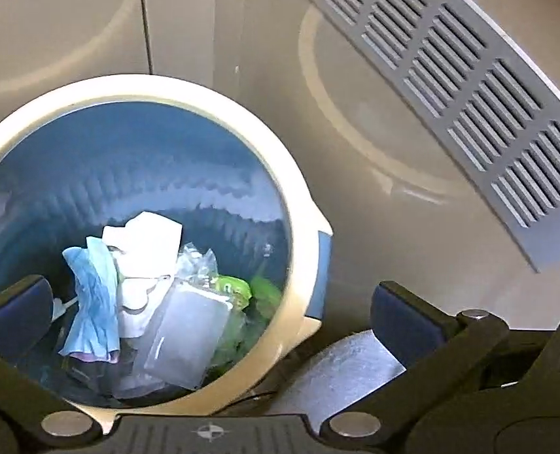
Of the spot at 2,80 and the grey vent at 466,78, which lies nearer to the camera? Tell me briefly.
Looks like the grey vent at 466,78.

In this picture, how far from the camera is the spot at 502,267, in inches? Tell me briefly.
Roughly 10.2 inches.

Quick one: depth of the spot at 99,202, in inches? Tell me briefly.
18.7 inches or so.

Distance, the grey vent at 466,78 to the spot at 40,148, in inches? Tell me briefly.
It's about 13.1 inches.

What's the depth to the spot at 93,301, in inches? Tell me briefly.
Roughly 18.7 inches from the viewpoint.

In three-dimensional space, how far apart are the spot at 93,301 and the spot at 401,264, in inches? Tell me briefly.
I get 12.1 inches.

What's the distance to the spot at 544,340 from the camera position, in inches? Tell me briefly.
Around 3.3 inches.

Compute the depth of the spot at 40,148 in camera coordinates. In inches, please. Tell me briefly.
The camera is 14.8 inches from the spot at 40,148.

